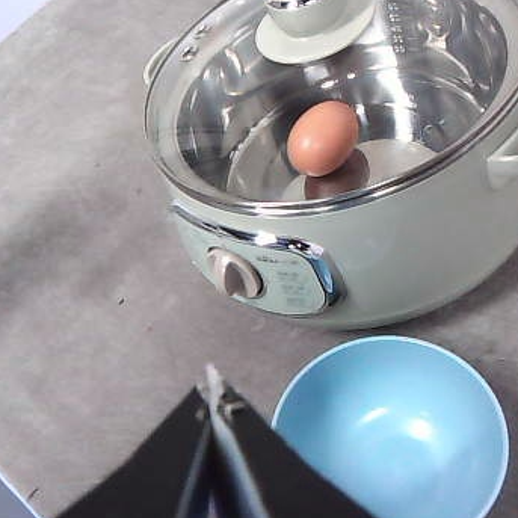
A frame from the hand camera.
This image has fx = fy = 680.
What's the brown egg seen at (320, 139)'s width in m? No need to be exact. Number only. 0.04
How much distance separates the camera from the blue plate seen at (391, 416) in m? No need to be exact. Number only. 0.40
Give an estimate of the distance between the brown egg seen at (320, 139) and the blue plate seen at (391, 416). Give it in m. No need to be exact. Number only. 0.18
